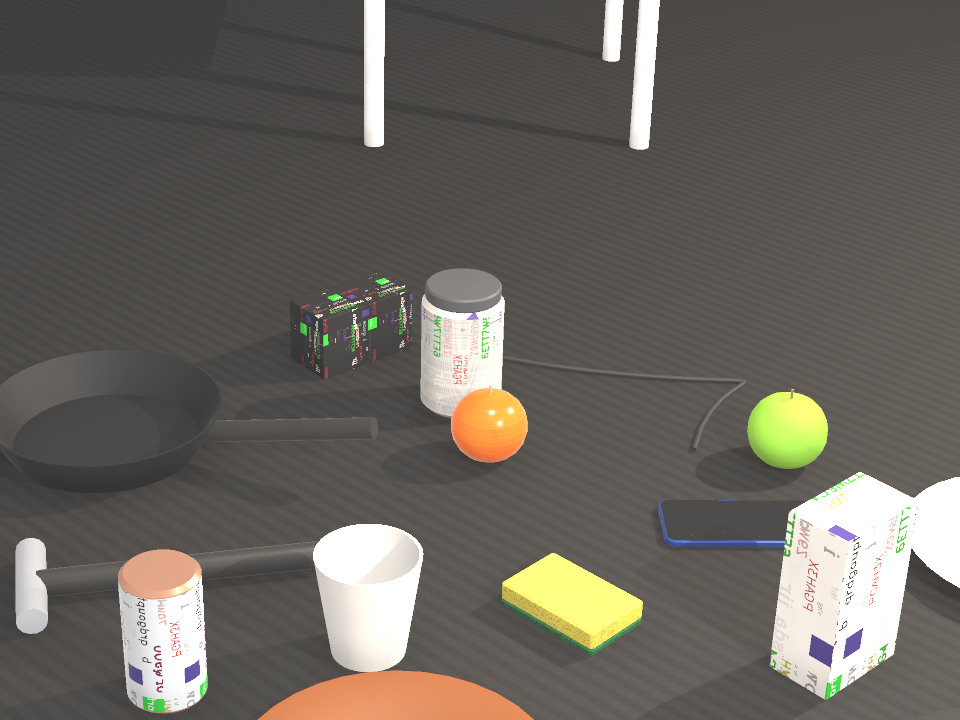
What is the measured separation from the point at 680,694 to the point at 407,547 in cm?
26.1

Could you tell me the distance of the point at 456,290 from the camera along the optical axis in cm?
187.5

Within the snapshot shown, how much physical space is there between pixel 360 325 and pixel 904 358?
2.026 ft

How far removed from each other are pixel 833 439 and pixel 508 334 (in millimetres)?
402

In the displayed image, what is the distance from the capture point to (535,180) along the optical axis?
98.43 inches

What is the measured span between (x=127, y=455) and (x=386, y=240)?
1.935 feet

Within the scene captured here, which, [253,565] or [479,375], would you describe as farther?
[479,375]

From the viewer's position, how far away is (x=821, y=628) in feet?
4.933

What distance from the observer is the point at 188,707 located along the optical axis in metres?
1.490

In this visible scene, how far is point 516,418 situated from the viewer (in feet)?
5.959

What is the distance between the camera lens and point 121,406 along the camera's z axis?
1.919 metres

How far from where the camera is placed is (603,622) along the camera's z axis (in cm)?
157.3

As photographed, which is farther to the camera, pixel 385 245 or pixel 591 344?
pixel 385 245

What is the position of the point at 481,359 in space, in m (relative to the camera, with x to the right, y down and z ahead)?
(0.002, -0.001, 1.888)

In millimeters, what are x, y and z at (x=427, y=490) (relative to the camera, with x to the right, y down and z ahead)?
(-52, 129, 1798)

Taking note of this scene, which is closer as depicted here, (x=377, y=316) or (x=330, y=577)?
(x=330, y=577)

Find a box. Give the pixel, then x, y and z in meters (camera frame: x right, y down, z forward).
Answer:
[842,583], at (0.292, 0.180, 1.470)

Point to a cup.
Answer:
(368, 610)

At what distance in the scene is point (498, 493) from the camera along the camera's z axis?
1797mm
